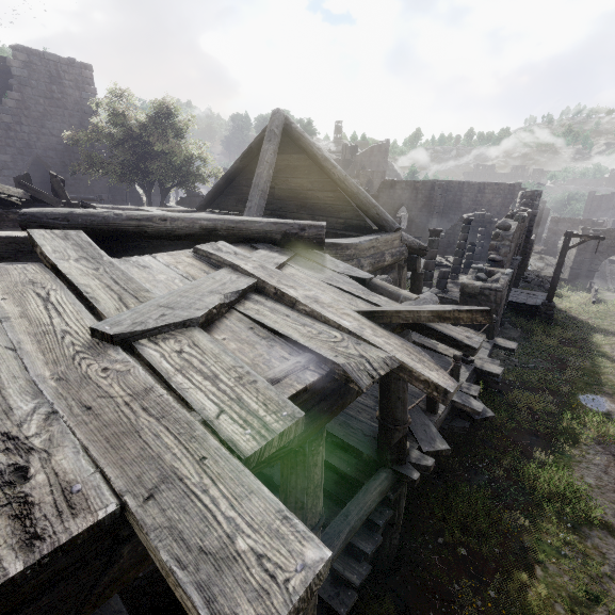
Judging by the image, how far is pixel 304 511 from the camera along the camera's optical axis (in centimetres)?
327

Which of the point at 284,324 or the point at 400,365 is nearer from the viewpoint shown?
the point at 400,365

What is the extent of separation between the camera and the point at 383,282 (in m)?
4.84

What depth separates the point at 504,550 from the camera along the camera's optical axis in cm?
638

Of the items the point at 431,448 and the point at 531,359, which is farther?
the point at 531,359

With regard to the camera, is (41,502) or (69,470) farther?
(69,470)

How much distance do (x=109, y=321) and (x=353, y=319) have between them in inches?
80.4

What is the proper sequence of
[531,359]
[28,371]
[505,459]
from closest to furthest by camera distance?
[28,371], [505,459], [531,359]

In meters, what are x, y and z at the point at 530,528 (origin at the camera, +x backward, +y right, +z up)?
(-6.82, 4.41, -4.36)

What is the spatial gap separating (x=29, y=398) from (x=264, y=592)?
1.50 meters

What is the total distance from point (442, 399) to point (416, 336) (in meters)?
7.94

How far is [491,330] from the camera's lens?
34.9 ft

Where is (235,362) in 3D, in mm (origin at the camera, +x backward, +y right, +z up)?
(-2317, -491, -374)

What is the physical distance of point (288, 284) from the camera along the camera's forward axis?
3.68 m

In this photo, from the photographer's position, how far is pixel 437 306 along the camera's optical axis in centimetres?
352

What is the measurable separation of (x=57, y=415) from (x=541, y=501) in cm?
911

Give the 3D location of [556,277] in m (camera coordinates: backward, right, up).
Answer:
(-17.05, 12.45, 1.50)

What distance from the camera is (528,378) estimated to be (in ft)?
39.7

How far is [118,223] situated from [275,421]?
470 centimetres

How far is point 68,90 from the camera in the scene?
21060 millimetres

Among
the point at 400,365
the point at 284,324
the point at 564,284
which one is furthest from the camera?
the point at 564,284

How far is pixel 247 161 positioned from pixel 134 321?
10.7 m

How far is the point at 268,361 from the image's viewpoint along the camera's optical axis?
2.51 m
